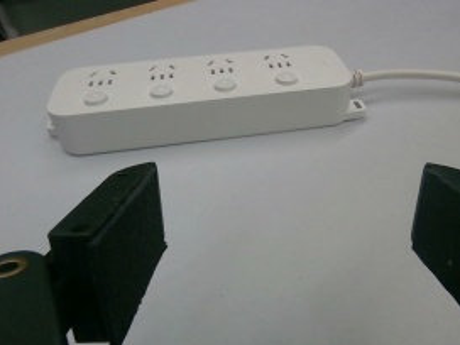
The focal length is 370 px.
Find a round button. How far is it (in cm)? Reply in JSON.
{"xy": [97, 97], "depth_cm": 23.4}
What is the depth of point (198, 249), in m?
0.19
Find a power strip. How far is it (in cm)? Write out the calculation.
Position in the image: (139, 105)
Edges: (49, 115), (352, 79)
Size in pixels = sqrt((352 - 49)**2 + (115 - 79)**2) = 305 px
Real size ~ 19.5 cm
Depth = focal length * real size / size in pixels = 370 * 19.5 / 305 = 23.7 cm
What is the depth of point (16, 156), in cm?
25.1
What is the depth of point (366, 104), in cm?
28.5
